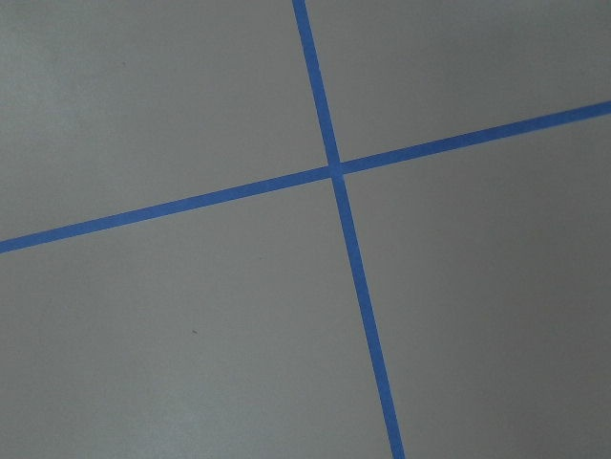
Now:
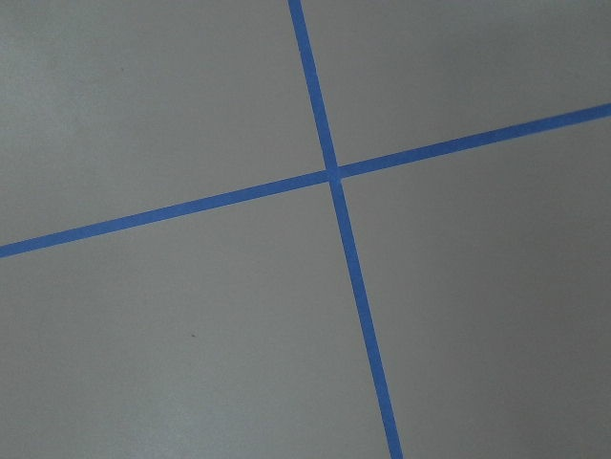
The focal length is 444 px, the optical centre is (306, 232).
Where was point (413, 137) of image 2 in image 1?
[417, 133]
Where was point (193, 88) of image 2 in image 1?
[195, 83]
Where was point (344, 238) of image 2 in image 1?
[346, 234]
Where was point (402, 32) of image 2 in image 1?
[406, 27]
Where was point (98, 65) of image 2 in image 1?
[100, 59]
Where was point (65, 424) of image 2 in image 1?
[65, 420]
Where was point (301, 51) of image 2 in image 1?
[304, 46]
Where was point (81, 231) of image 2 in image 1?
[82, 227]
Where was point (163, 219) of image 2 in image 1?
[165, 214]
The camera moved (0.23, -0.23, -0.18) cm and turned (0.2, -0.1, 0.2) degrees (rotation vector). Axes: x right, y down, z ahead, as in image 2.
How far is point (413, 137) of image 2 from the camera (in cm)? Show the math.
In image 1: (417, 133)
Lens distortion: small
Corrected for the turn = (417, 133) rotated by (-0.2, 0.1, -0.2) degrees = (417, 134)
Disparity in x = 417 - 413 = 4 px, too small to triangulate
Depth ~ 36.5 cm
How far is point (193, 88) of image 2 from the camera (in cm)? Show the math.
In image 1: (195, 83)
Lens distortion: small
Corrected for the turn = (195, 83) rotated by (-0.2, 0.1, -0.2) degrees = (195, 85)
Disparity in y = 85 - 88 = -3 px, too small to triangulate
Depth ~ 37.6 cm
